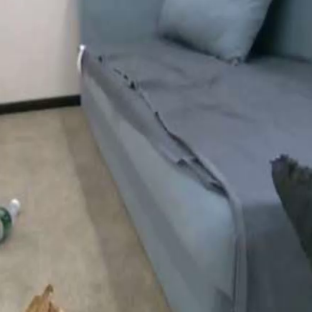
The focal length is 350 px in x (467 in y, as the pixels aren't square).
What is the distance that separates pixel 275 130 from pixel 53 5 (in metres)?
1.365

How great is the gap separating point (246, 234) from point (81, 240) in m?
0.590

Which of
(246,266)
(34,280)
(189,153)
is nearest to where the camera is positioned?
(246,266)

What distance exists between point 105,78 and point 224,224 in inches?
28.68

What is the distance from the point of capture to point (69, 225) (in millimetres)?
1051

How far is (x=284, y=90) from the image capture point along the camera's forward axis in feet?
3.309

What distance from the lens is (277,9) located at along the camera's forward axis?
1355 millimetres

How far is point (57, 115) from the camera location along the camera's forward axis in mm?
1790

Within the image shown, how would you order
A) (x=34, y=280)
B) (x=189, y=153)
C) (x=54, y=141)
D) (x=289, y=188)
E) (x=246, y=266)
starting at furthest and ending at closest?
(x=54, y=141), (x=34, y=280), (x=189, y=153), (x=246, y=266), (x=289, y=188)

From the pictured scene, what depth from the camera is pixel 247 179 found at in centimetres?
59.0

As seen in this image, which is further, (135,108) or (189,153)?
(135,108)

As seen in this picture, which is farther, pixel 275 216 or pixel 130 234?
pixel 130 234

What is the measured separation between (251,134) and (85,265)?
48.5cm

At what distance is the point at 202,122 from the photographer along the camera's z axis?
78.0 centimetres

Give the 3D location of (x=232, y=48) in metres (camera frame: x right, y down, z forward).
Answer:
(0.255, -0.275, 1.253)

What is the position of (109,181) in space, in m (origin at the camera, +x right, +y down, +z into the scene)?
(-0.175, 0.073, 1.277)

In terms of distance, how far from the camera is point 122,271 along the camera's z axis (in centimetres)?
91.1

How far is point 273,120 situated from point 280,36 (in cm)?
63.8

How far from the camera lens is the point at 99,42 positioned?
1724mm

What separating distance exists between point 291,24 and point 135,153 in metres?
0.761

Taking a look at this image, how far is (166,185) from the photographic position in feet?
2.256

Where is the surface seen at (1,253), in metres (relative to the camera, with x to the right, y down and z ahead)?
(-0.432, 0.205, 0.923)

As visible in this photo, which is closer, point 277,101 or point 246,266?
point 246,266
